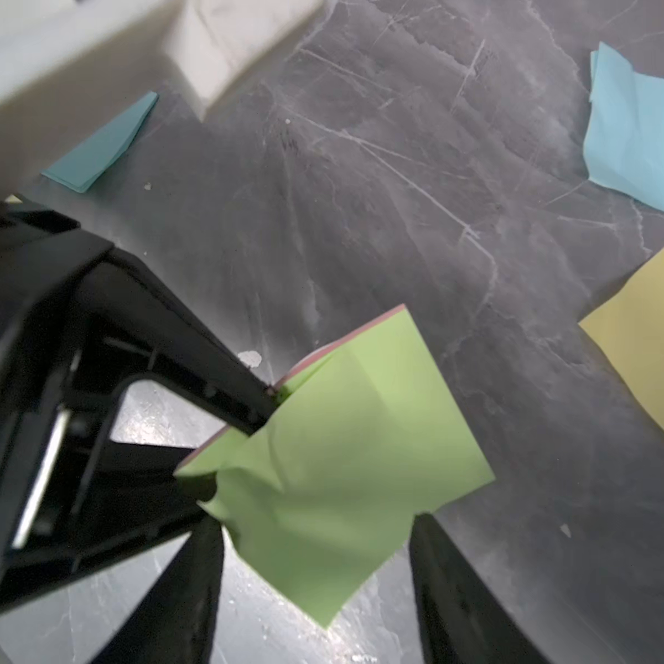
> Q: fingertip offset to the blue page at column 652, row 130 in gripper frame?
18.8 centimeters to the right, 8.6 centimeters up and 16.4 centimeters forward
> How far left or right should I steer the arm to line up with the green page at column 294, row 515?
0.3 centimeters to the left
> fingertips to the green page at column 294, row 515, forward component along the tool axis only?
1.0 centimeters
